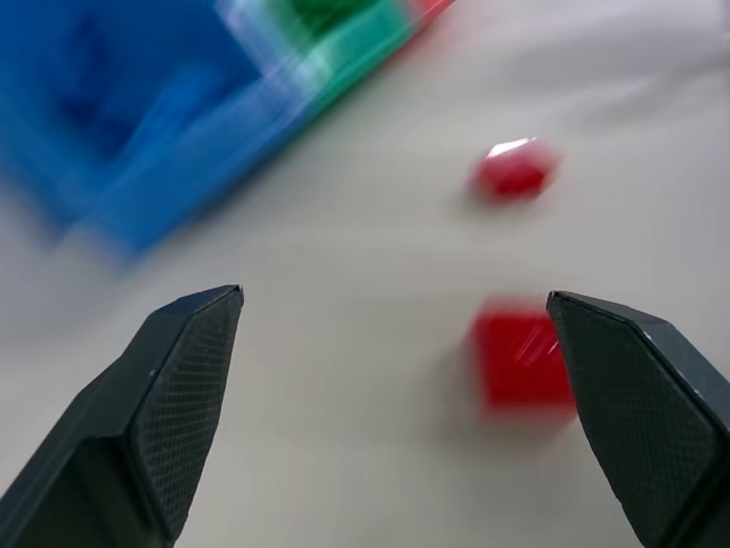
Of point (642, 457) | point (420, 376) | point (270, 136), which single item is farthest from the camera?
point (270, 136)

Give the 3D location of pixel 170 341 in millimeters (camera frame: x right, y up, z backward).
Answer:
(-30, -10, -69)

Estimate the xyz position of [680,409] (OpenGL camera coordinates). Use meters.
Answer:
(0.044, -0.019, -0.062)

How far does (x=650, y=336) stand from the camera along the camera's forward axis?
0.232ft

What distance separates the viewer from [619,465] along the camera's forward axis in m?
0.074

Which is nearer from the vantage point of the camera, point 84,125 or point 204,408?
point 204,408

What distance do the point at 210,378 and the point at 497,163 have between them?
189mm

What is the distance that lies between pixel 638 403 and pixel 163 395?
0.072 m

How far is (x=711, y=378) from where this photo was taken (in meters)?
0.064

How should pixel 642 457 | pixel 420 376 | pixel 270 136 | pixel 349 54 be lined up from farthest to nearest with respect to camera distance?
1. pixel 349 54
2. pixel 270 136
3. pixel 420 376
4. pixel 642 457

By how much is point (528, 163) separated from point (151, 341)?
0.672ft

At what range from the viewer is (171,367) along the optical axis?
0.216 ft

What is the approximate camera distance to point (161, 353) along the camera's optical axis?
66 millimetres

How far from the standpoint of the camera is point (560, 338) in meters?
0.097

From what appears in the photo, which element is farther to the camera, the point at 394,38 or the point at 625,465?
the point at 394,38

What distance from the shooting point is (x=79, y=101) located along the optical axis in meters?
0.248

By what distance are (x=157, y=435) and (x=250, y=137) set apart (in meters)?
0.160

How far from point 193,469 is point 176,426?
0.034 ft

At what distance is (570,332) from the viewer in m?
0.092

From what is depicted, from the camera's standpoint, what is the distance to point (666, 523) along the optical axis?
64mm

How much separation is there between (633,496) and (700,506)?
13 mm

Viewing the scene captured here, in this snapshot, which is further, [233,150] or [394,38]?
[394,38]

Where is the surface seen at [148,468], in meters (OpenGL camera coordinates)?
(-0.029, -0.026, -0.060)
